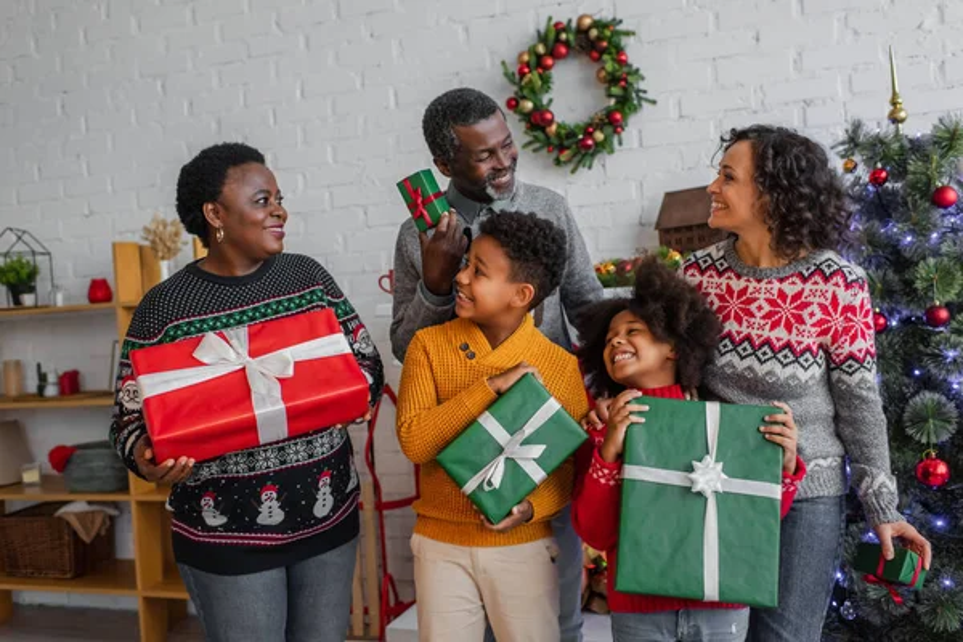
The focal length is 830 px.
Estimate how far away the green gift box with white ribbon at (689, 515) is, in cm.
134.4
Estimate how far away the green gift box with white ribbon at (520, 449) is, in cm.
142.7
